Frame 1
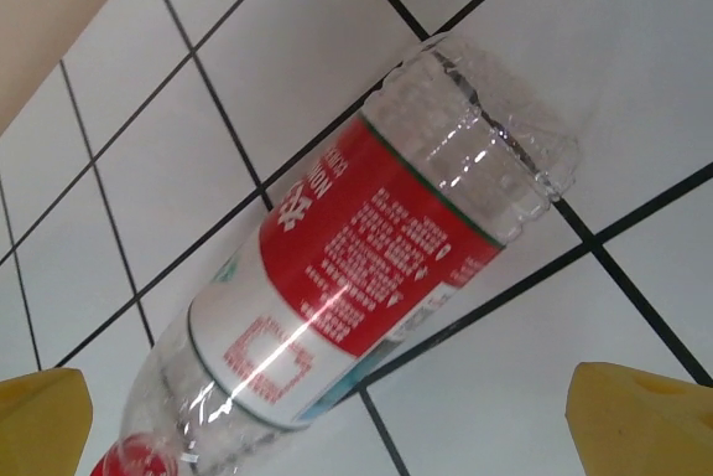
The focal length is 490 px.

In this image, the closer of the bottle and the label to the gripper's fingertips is the label.
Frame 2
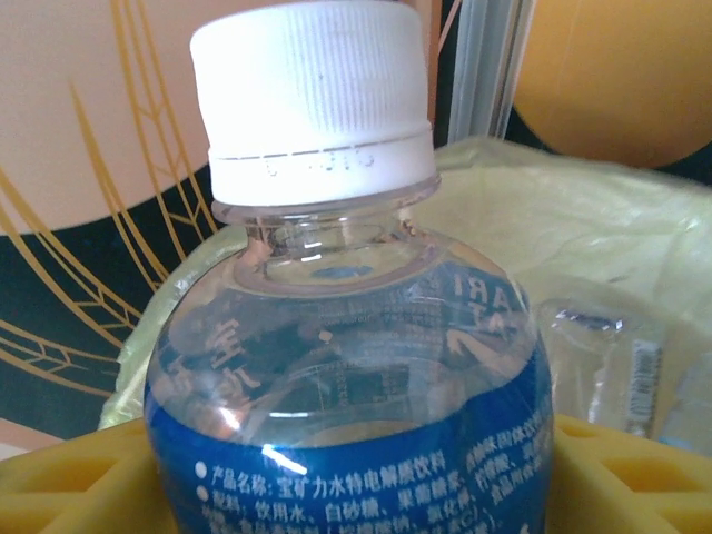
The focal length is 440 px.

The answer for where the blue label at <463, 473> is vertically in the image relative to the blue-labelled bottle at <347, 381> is down.
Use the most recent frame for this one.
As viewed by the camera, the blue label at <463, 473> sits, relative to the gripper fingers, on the right.
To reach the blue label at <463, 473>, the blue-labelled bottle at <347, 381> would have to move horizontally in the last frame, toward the right.
